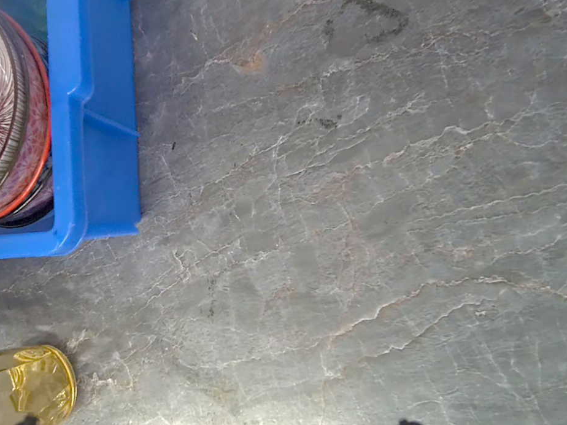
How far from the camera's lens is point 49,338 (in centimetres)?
30.7

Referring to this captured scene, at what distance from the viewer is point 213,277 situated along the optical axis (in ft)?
0.935

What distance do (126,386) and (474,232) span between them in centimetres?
25.3

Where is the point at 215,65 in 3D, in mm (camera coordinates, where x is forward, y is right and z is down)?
(288, -50, -97)

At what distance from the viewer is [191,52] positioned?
0.291 meters

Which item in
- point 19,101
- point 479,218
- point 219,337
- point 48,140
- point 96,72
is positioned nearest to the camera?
point 19,101

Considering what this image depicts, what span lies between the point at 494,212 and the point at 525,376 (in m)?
0.086

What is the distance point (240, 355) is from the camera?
0.280 m

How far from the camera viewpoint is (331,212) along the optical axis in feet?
0.895

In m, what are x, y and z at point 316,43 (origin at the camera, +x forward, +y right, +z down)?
(0.277, 0.019, -0.103)

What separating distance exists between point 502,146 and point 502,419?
0.472 feet

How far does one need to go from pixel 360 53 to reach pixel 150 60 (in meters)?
0.149

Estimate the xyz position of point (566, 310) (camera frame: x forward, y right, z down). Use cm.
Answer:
(25.2, 14.9, 4.9)

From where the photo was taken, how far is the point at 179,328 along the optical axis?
0.288 metres

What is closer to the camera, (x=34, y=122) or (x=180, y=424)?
(x=34, y=122)

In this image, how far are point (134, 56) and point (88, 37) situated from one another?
0.316 feet

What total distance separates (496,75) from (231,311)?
8.20 inches

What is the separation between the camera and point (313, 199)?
275 millimetres

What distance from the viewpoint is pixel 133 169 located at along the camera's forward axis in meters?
0.287

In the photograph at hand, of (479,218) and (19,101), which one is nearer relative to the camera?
(19,101)

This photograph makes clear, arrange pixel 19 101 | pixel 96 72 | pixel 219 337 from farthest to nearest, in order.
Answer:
pixel 219 337
pixel 96 72
pixel 19 101

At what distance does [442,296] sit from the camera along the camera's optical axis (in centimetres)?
26.2

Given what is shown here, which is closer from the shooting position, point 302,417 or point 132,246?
point 302,417
